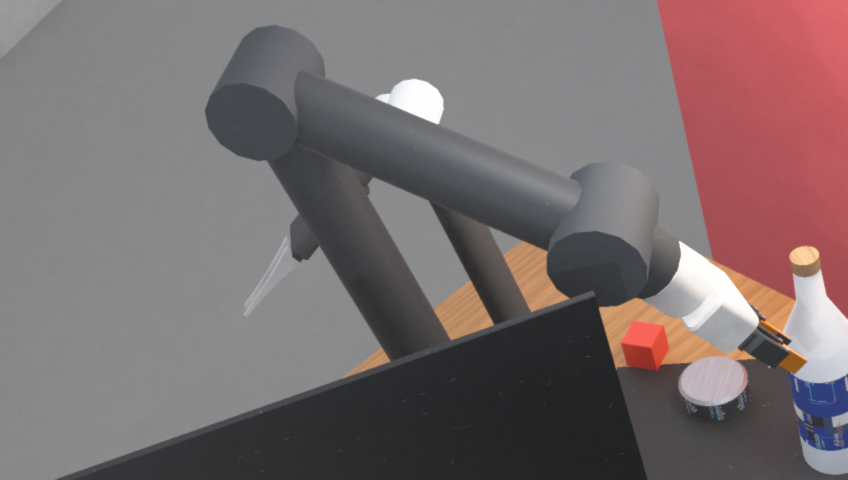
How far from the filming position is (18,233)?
439.9 cm

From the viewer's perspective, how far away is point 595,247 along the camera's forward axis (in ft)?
4.365

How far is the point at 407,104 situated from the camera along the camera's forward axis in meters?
1.549

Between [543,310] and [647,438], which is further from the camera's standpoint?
[647,438]

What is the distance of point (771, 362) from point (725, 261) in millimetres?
1011

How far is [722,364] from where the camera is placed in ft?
6.012

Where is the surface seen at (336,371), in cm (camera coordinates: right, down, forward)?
(-20.7, 31.2, 350.8)

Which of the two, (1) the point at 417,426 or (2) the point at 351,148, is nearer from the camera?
(1) the point at 417,426

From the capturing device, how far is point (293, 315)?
12.206ft

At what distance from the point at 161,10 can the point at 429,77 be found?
52.83 inches

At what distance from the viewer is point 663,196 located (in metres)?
3.669

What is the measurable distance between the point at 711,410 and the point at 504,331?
1.964 ft

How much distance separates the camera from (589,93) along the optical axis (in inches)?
161.98

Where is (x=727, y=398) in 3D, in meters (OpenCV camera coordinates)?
(0.367, 0.192, 1.788)

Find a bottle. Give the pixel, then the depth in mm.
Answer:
[822,368], 1594 mm

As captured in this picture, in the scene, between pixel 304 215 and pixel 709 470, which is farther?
pixel 709 470

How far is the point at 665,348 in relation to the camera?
191.9cm

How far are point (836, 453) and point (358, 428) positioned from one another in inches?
25.25
